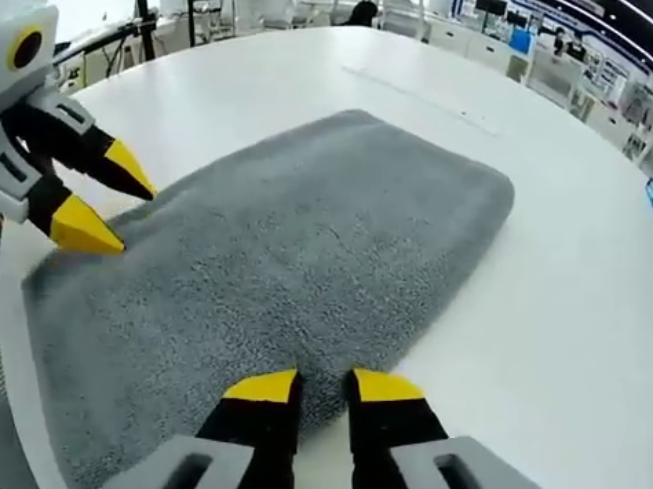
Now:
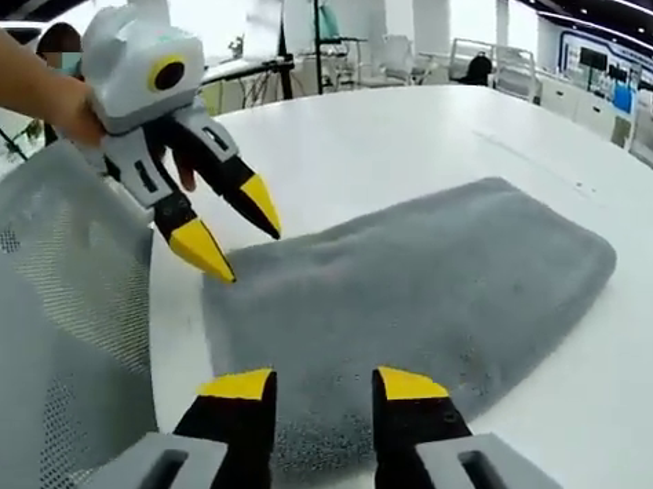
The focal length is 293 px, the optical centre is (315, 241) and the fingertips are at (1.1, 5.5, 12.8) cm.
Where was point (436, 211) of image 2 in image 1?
[283, 151]
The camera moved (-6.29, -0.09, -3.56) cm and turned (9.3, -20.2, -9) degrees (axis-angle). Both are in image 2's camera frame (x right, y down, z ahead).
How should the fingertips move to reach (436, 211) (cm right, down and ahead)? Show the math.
In image 1: (283, 151)
Lens distortion: too large to triangulate
Depth by eye ≈ 29.5 cm
Right of the camera ≈ 12.9 cm
Down from the camera ≈ -3.3 cm
Offset = (right, down, depth) − fingertips = (12.9, -3.3, 29.5) − (1.1, 5.5, 12.8) = (11.8, -8.8, 16.7) cm
Between the fingers? no
